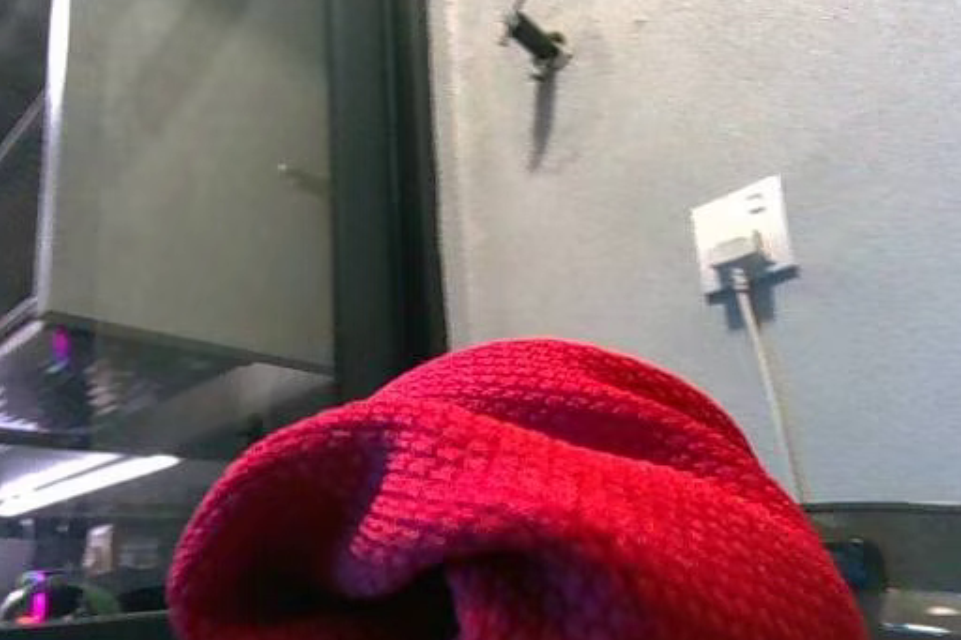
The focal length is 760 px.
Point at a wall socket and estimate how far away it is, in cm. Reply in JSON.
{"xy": [744, 237], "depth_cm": 64.7}
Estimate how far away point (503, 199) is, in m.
0.86
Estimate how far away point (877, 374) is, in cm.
56.9
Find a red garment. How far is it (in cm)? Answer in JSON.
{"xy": [575, 601], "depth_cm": 6.1}
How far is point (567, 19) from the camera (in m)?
0.84
